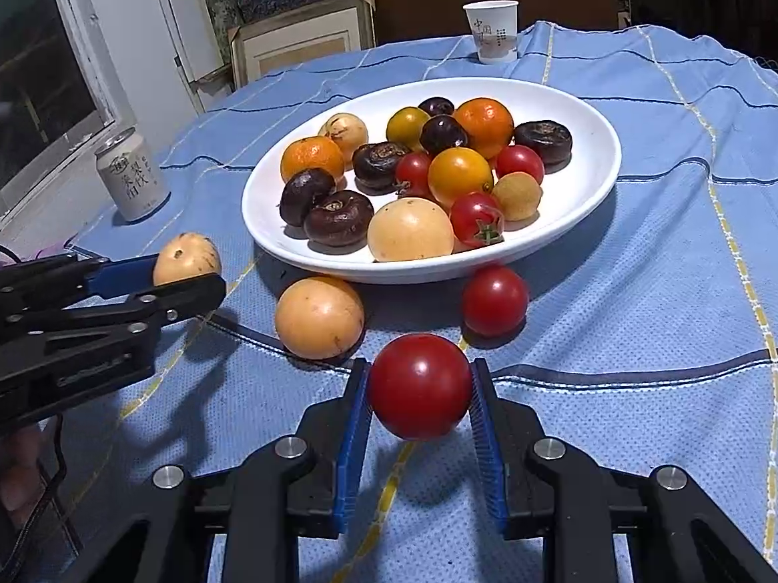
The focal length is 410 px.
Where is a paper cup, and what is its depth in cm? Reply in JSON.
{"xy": [491, 30], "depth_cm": 46.1}
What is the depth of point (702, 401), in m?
0.13
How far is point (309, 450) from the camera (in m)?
0.07
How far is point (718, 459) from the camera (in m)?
0.11
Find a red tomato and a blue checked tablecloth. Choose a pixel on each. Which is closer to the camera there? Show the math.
Red tomato: at (420, 385), depth: about 10.8 cm
Blue checked tablecloth: at (720, 293), depth: about 17.0 cm
Compare the depths: 10.8 < 17.0
Closer: red tomato
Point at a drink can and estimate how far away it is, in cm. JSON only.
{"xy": [131, 177], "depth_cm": 33.5}
